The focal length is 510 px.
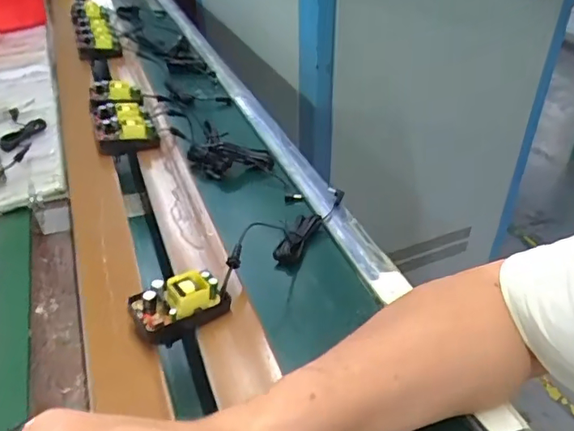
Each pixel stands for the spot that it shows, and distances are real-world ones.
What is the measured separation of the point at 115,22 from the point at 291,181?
0.686 meters

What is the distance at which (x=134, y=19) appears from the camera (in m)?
1.310

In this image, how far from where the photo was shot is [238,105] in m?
0.819

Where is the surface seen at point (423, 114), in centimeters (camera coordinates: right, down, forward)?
(29.6, -21.9, 109.4)

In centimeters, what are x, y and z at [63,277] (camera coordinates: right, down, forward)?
(-22.2, 6.2, 51.5)

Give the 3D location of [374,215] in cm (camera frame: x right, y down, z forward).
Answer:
(23.5, 0.1, 135.6)

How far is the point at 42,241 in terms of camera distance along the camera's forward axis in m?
0.571

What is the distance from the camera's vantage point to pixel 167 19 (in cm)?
129.2

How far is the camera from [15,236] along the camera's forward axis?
58.7cm

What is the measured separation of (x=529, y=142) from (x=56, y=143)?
47.34 inches

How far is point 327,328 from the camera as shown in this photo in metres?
0.485

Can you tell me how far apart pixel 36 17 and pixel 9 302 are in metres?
0.904

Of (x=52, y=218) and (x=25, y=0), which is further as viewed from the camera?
(x=25, y=0)

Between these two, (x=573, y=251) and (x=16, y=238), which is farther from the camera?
(x=16, y=238)

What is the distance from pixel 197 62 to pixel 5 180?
0.460 metres

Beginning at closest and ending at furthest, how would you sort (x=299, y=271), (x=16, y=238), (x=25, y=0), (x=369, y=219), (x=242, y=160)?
(x=299, y=271) → (x=16, y=238) → (x=242, y=160) → (x=25, y=0) → (x=369, y=219)

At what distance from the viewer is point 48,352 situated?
1.463 feet

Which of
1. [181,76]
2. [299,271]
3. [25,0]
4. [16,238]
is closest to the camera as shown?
[299,271]

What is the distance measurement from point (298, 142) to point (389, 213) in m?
0.333

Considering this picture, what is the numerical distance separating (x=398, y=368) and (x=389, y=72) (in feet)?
2.294

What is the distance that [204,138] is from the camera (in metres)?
0.706

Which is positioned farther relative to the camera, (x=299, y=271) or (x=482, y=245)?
(x=482, y=245)

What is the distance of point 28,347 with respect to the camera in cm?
44.8
